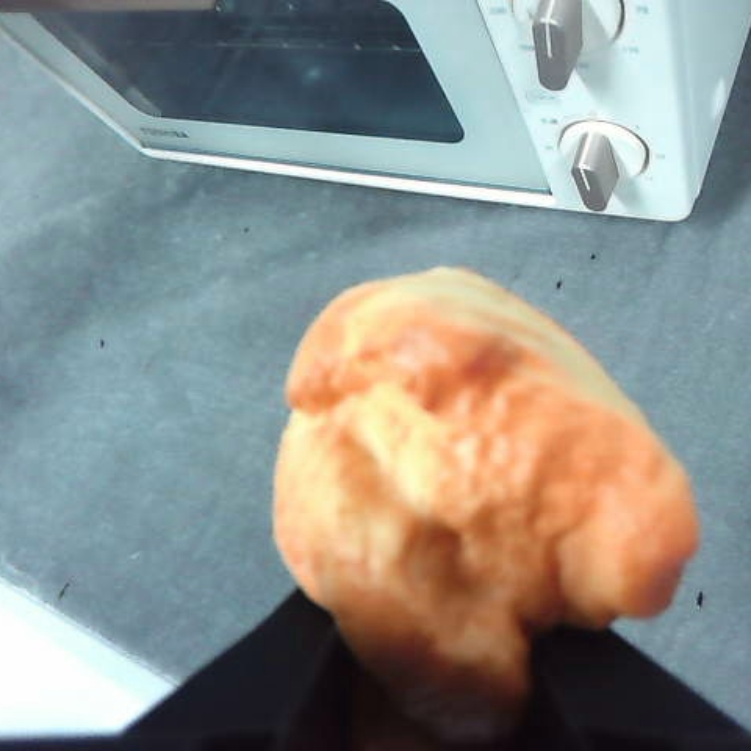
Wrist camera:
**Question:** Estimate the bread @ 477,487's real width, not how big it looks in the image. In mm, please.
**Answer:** 46 millimetres

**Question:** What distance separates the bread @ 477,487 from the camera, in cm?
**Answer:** 7.6 centimetres

